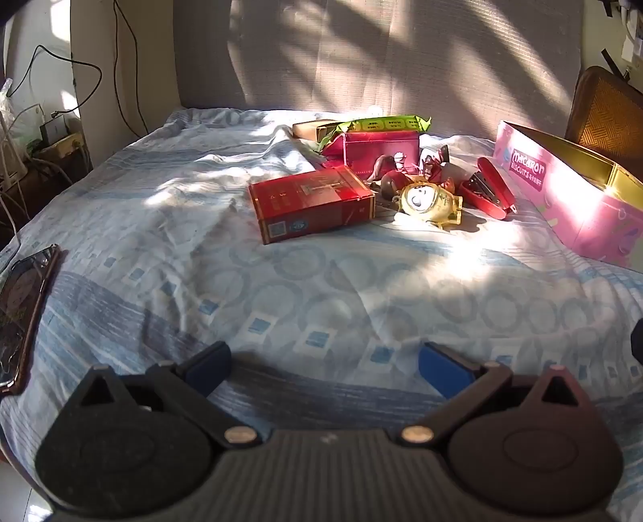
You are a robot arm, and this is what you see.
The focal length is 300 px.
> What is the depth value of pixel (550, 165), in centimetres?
25.5 centimetres
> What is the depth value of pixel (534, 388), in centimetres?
7.0 centimetres
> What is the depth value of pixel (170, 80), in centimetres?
46.5 centimetres
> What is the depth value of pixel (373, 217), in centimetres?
23.5 centimetres
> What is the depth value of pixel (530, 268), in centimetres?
20.1 centimetres
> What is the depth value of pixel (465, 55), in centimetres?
36.6 centimetres
